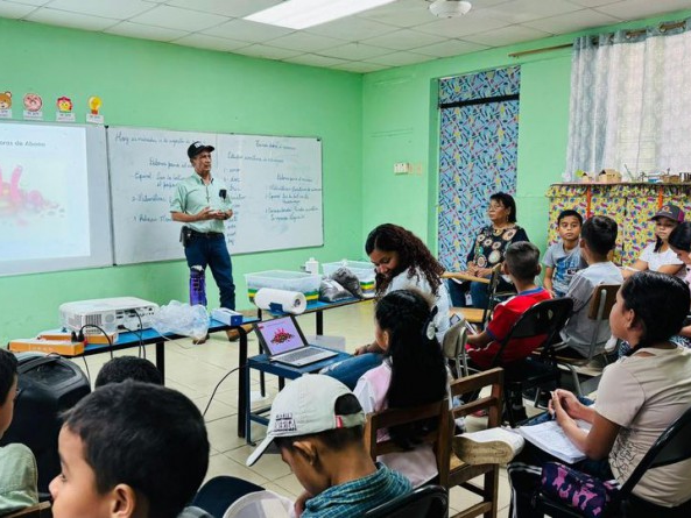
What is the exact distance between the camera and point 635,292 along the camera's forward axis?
178 centimetres

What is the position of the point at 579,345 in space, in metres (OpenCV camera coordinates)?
(1.26, 0.46, 3.38)

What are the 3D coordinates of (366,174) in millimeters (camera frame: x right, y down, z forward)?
(249, -1022, 7422)

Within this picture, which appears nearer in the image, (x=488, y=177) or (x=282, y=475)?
(x=282, y=475)

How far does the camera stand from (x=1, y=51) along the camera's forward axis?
15.3 ft

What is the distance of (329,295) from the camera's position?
3.81 meters

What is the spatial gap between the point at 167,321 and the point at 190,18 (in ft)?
9.17

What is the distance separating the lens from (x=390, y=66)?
6947mm

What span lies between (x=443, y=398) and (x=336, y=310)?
4.95 meters

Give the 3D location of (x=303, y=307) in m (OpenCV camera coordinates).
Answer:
(-0.24, 0.28, 3.50)

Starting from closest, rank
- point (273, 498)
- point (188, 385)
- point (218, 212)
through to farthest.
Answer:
1. point (273, 498)
2. point (188, 385)
3. point (218, 212)

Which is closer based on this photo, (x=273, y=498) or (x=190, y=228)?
(x=273, y=498)

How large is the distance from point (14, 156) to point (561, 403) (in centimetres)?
448

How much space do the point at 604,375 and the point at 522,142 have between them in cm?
455

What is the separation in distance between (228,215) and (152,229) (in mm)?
1001

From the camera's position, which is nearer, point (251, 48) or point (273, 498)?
point (273, 498)

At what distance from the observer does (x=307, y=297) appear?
3.74m

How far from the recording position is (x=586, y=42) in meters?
5.34

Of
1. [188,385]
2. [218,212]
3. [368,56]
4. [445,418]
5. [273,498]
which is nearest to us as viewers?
[273,498]

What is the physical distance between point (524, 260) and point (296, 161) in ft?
12.8

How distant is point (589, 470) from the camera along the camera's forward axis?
6.24 ft

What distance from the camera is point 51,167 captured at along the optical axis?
16.2 ft

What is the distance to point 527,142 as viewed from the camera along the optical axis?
19.5 ft
